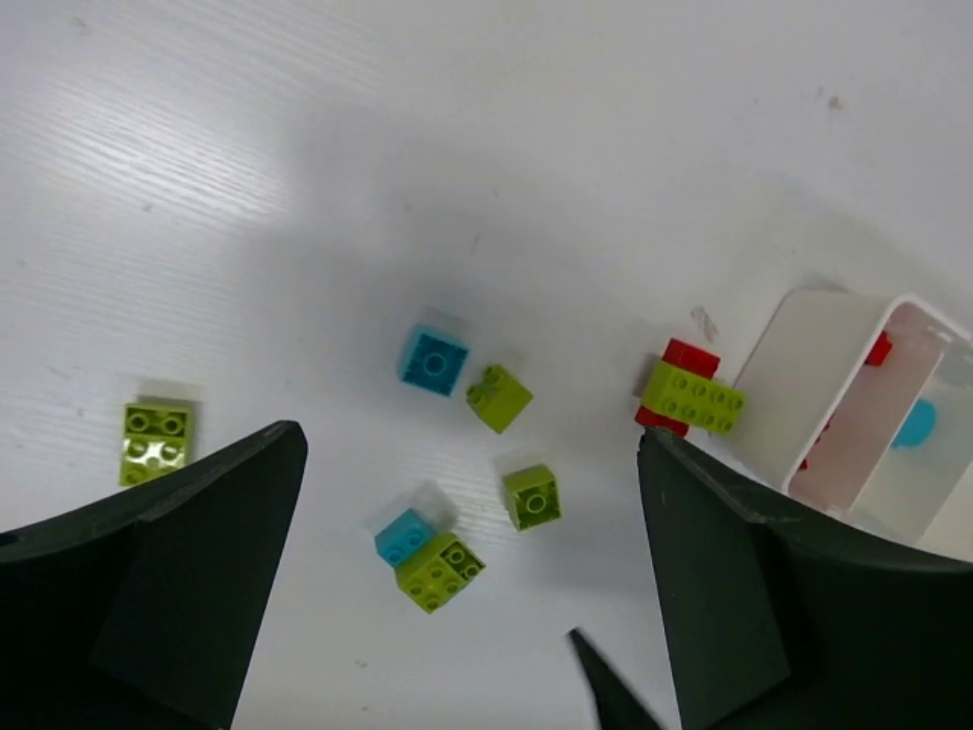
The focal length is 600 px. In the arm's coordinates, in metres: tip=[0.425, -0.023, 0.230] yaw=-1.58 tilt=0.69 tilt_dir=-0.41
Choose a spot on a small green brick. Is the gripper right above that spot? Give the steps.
Small green brick: at (497, 399)
Spot straight below the gripper: (365, 311)
Gap right in the picture ≈ 0.071 m
Gap up in the picture ≈ -0.050 m
Picture right, in the arm's axes = (cos(yaw), sin(yaw)) = (cos(-1.58), sin(-1.58)) = (-0.009, -1.000)
Picture up, in the arm's axes = (-sin(yaw), cos(yaw)) = (1.000, -0.009)
Move = gap right * picture right + gap up * picture up = 0.071 * (-0.009, -1.000) + (-0.050) * (1.000, -0.009) = (-0.051, -0.071) m
Target = tip + move = (0.425, -0.023) + (-0.051, -0.071) = (0.374, -0.094) m
Distance to move = sqrt((-0.051)^2 + (-0.071)^2) = 0.087 m
Lined up (within 0.02 m)? 0.087 >= 0.02, so no
